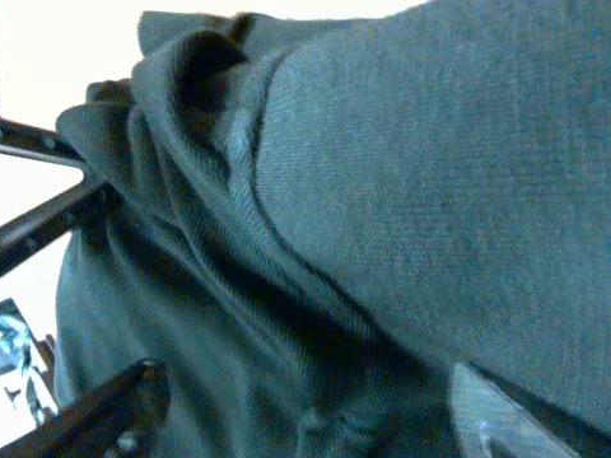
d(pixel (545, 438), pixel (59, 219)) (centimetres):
15.0
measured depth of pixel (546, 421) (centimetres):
6.4
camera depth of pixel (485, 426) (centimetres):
8.1
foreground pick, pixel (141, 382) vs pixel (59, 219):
pixel (141, 382)
